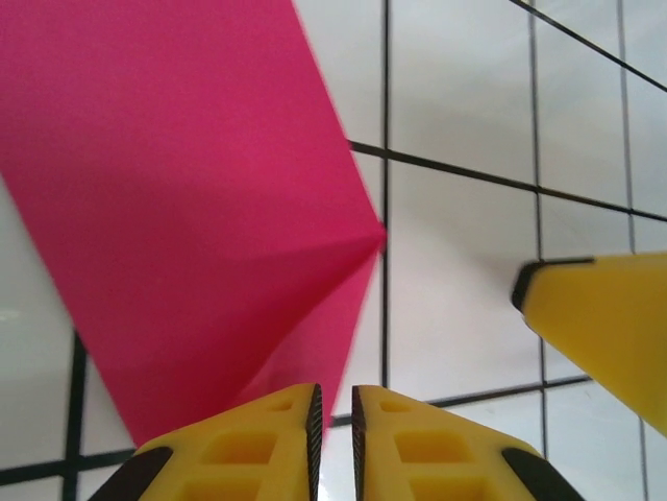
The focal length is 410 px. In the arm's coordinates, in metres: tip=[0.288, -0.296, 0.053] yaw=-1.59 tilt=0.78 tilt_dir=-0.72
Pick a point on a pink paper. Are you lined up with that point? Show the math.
Pink paper: pixel (181, 176)
Going straight down, the gripper lands at: (261, 372)
Offset right in the picture ≈ -0.027 m
Offset up in the picture ≈ 0.059 m
Picture right, in the arm's axes = (cos(yaw), sin(yaw)) = (cos(-1.59), sin(-1.59)) = (-0.019, -1.000)
Picture up, in the arm's axes = (-sin(yaw), cos(yaw)) = (1.000, -0.019)
Move = offset right * picture right + offset up * picture up = -0.027 * (-0.019, -1.000) + 0.059 * (1.000, -0.019) = (0.060, 0.026) m
New position = tip + move = (0.288, -0.296) + (0.060, 0.026) = (0.348, -0.270) m
Length of the move = sqrt(0.060^2 + 0.026^2) = 0.065 m
Lined up (within 0.02 m)? 0.065 >= 0.02, so no
